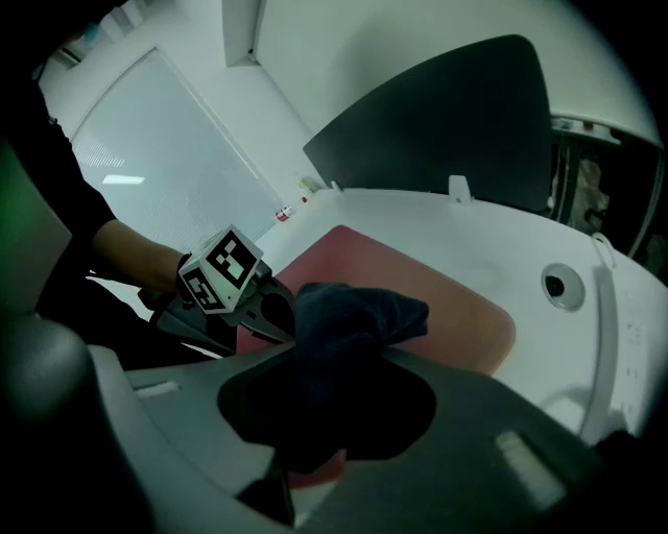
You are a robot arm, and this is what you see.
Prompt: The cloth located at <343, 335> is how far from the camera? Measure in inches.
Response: 3.1in

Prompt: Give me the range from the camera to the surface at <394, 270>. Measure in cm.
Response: 24.3cm

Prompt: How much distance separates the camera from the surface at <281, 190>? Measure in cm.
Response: 82.8cm

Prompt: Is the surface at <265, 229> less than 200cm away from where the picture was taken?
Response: yes

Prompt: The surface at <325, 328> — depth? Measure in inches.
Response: 3.2in

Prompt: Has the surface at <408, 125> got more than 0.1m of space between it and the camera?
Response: yes

